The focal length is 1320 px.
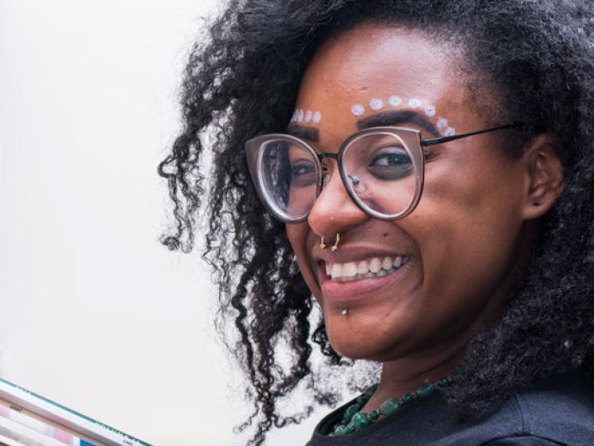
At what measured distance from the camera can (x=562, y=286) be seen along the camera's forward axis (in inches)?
42.8

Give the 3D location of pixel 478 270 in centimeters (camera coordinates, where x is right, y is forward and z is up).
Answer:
(15, 111, -4)

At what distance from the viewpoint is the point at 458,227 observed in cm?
109

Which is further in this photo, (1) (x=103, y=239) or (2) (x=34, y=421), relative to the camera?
(1) (x=103, y=239)

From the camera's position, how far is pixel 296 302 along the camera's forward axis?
148 cm

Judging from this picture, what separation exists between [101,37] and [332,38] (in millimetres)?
1598

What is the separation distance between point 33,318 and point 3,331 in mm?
72

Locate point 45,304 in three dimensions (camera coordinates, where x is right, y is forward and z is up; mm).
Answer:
(-533, 2759, -174)

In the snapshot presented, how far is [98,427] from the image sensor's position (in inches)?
48.0

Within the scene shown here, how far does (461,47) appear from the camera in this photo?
1134 mm

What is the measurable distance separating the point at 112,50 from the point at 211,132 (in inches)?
51.3

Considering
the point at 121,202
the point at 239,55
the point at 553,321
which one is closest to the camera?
the point at 553,321

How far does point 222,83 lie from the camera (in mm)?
1393

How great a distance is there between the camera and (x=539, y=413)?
101 cm

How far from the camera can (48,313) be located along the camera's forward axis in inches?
109

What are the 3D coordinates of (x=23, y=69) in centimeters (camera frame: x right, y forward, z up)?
(-57, 273, 32)

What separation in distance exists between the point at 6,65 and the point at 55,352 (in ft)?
2.03

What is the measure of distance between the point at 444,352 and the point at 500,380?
129mm

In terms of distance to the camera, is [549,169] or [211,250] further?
[211,250]

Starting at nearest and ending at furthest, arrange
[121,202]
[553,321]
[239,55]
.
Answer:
[553,321]
[239,55]
[121,202]

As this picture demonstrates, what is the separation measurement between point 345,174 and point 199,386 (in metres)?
1.71

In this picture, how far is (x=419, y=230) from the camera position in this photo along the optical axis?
1.08m
